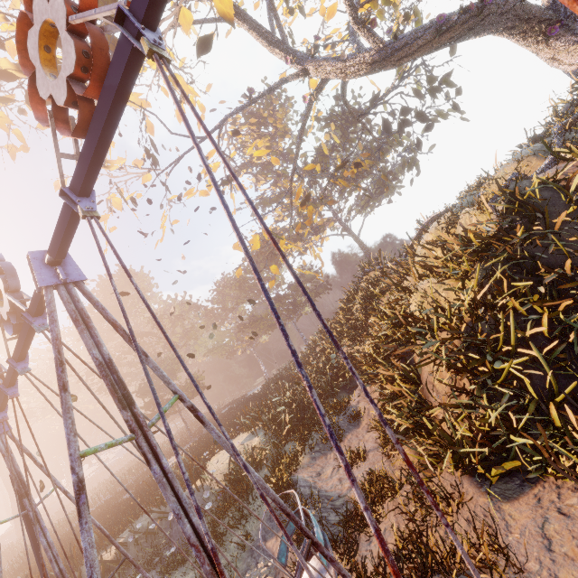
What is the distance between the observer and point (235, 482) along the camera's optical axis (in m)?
11.1

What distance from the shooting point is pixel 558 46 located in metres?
11.2

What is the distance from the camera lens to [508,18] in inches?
417

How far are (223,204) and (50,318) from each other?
248cm

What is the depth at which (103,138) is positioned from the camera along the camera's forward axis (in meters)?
2.11

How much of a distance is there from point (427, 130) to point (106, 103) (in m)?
20.2

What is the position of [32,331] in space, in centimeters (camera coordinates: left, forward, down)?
(339, 382, 57)

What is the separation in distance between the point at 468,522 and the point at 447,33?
1386 cm

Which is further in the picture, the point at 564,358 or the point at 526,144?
the point at 526,144

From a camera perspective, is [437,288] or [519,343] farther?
[437,288]

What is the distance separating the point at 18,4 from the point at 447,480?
19753mm

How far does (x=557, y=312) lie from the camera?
541 centimetres

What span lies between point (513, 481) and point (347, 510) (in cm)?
352

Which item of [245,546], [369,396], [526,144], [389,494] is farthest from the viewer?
[526,144]

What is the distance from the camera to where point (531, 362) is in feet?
18.2

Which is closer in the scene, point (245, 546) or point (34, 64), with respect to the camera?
point (34, 64)

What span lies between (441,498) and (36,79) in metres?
7.64

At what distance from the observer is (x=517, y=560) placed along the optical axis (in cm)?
389

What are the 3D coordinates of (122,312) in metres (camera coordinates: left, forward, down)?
(1.22, 2.12, 0.17)

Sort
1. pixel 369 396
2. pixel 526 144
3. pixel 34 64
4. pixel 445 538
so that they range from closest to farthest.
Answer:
pixel 369 396 < pixel 34 64 < pixel 445 538 < pixel 526 144

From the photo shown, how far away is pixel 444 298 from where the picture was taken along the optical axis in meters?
7.38

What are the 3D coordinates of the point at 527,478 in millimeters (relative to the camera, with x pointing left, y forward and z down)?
(-4046, 4895, 3204)

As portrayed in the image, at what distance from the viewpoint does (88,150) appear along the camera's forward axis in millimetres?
2160
